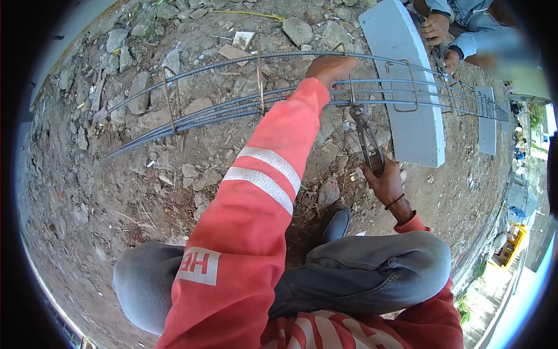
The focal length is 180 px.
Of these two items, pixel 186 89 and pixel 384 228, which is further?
pixel 384 228

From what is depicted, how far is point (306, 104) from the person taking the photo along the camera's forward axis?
23.2 centimetres

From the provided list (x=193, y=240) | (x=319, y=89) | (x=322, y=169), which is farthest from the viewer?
(x=322, y=169)

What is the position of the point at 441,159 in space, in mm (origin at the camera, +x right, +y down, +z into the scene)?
(507, -57, 430)

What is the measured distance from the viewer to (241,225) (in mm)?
169

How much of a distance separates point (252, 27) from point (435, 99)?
0.62 m

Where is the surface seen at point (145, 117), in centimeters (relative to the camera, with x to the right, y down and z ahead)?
(-42.9, -17.5, 38.5)

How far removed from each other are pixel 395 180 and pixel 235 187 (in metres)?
0.32

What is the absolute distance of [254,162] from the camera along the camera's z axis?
204 mm

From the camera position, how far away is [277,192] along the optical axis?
0.683 ft

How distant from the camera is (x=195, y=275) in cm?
11.4

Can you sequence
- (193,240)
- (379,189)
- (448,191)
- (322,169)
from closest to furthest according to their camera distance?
(193,240) → (379,189) → (322,169) → (448,191)

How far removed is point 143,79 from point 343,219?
76.3 cm

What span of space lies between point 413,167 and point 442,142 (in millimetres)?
278

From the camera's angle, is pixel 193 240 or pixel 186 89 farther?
pixel 186 89

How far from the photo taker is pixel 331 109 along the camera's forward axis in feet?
1.71

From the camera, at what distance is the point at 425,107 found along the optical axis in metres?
0.40

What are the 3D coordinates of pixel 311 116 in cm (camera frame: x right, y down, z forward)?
(3.2, -8.4, 24.2)

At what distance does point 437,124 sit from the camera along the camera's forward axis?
1.305 ft

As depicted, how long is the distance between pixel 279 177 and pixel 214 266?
12.3 cm

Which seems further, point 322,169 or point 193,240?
point 322,169

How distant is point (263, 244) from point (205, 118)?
24.2 centimetres

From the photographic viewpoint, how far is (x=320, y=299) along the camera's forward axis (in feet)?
0.98
